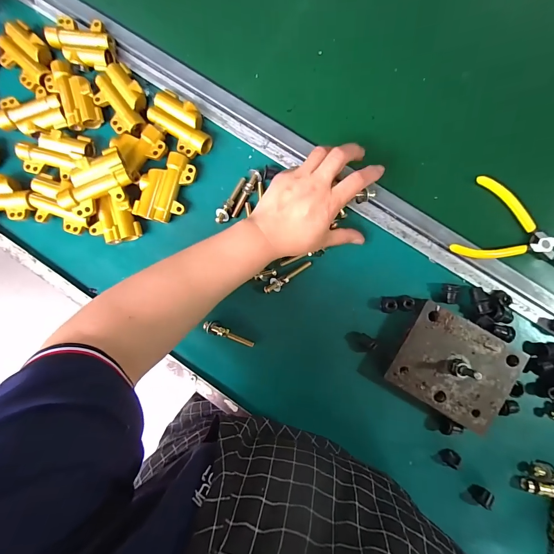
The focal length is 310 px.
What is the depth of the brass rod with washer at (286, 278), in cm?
36.8
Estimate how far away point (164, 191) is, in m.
0.370
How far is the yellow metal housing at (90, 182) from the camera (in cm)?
36.2
